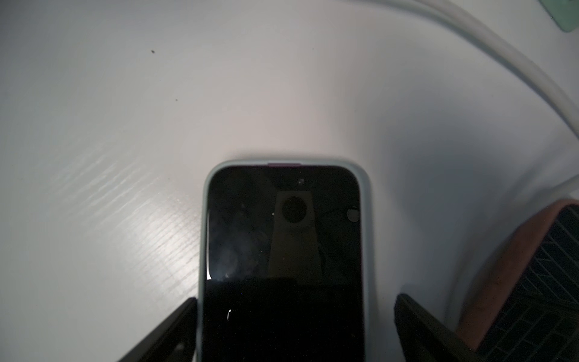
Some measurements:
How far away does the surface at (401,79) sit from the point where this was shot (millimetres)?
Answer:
About 111 mm.
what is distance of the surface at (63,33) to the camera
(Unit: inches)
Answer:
About 4.2 in.
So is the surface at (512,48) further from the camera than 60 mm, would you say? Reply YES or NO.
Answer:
YES.
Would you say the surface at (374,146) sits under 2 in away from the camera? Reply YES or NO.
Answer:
NO.
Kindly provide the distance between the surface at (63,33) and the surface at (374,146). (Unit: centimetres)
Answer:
About 17.3 cm.
